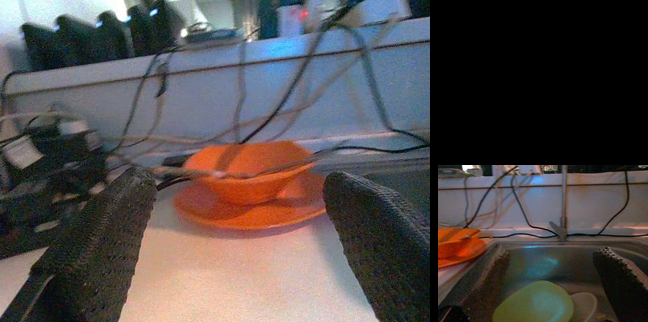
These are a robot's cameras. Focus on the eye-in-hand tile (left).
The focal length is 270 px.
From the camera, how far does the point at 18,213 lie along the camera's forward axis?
1.093 feet

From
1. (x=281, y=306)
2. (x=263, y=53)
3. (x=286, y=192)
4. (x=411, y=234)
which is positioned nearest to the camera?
(x=411, y=234)

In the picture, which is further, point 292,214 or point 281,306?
point 292,214

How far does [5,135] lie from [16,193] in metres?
0.33

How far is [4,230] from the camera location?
13.65 inches

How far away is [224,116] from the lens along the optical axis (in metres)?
0.56

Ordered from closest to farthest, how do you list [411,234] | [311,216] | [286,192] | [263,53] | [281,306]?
[411,234], [281,306], [311,216], [286,192], [263,53]

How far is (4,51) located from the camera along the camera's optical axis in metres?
0.63

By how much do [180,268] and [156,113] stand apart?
14.81 inches

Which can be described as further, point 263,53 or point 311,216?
point 263,53

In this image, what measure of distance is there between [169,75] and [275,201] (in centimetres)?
33.8

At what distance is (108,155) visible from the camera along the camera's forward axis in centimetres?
58.3

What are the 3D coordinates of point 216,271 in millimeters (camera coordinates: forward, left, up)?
(274, 1, -111)

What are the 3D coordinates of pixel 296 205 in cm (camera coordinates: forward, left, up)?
(36.6, -10.7, -5.9)

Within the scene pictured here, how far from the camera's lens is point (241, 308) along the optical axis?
22.7cm

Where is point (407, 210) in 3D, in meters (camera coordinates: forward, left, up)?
(0.067, -0.047, -0.012)

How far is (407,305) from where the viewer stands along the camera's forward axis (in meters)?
0.06

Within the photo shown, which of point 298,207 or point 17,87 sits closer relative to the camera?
point 298,207

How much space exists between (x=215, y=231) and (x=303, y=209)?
4.62 inches

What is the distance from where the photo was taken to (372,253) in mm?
72

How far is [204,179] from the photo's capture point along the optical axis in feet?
1.10

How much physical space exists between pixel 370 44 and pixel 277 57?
0.16 meters
